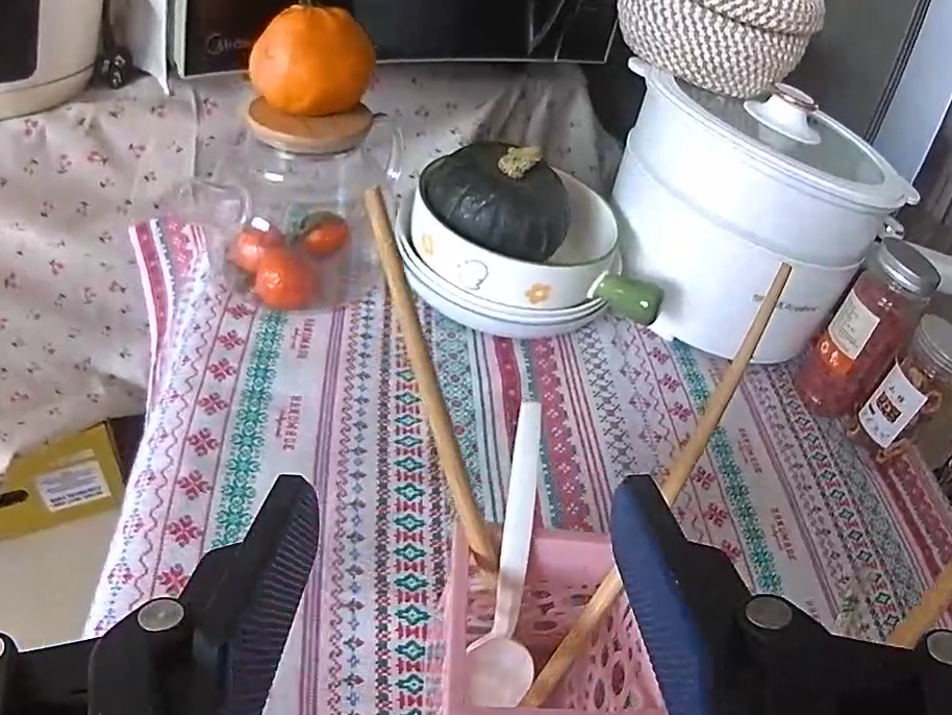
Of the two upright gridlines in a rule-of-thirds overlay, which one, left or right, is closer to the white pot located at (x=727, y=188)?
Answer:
Right.
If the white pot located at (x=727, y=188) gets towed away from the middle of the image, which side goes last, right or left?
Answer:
Left.
